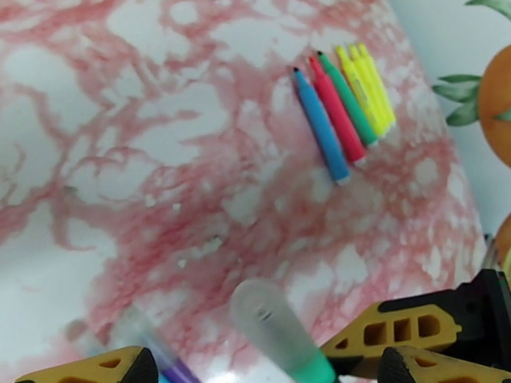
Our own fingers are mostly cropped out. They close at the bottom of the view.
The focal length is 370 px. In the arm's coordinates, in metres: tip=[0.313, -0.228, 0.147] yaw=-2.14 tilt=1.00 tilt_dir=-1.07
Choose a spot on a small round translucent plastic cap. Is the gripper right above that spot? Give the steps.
Small round translucent plastic cap: at (262, 315)
Going straight down, the gripper lands at: (260, 364)
Error right in the image ≈ -0.006 m
Error up in the image ≈ 0.015 m
Image right, in the arm's axes = (cos(yaw), sin(yaw)) = (cos(-2.14), sin(-2.14)) = (-0.539, -0.842)
Image up, in the arm's axes = (-sin(yaw), cos(yaw)) = (0.842, -0.539)
Move = error right × image right + error up × image up = -0.006 × (-0.539, -0.842) + 0.015 × (0.842, -0.539) = (0.016, -0.003) m
Target = tip + move = (0.313, -0.228) + (0.016, -0.003) = (0.329, -0.231) m
Distance to move = √(0.016² + (-0.003)²) = 0.016 m
Lined up (within 0.02 m)? 0.016 < 0.02, so yes
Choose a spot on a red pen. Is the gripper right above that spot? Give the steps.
Red pen: at (347, 137)
Going straight down, the gripper lands at: (260, 364)
Error right in the image ≈ 0.195 m
Error up in the image ≈ 0.189 m
Image right, in the arm's axes = (cos(yaw), sin(yaw)) = (cos(-2.14), sin(-2.14)) = (-0.539, -0.842)
Image up, in the arm's axes = (-sin(yaw), cos(yaw)) = (0.842, -0.539)
Move = error right × image right + error up × image up = 0.195 × (-0.539, -0.842) + 0.189 × (0.842, -0.539) = (0.054, -0.266) m
Target = tip + move = (0.313, -0.228) + (0.054, -0.266) = (0.367, -0.494) m
Distance to move = √(0.054² + (-0.266)²) = 0.271 m
Lined up (within 0.02 m)? 0.271 ≥ 0.02, so no
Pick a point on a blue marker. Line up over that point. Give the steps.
Blue marker: at (312, 106)
Going straight down, the gripper lands at: (260, 364)
Error right in the image ≈ 0.148 m
Error up in the image ≈ 0.207 m
Image right, in the arm's axes = (cos(yaw), sin(yaw)) = (cos(-2.14), sin(-2.14)) = (-0.539, -0.842)
Image up, in the arm's axes = (-sin(yaw), cos(yaw)) = (0.842, -0.539)
Move = error right × image right + error up × image up = 0.148 × (-0.539, -0.842) + 0.207 × (0.842, -0.539) = (0.095, -0.236) m
Target = tip + move = (0.313, -0.228) + (0.095, -0.236) = (0.408, -0.464) m
Distance to move = √(0.095² + (-0.236)²) = 0.254 m
Already lined up (within 0.02 m)? 0.254 ≥ 0.02, so no
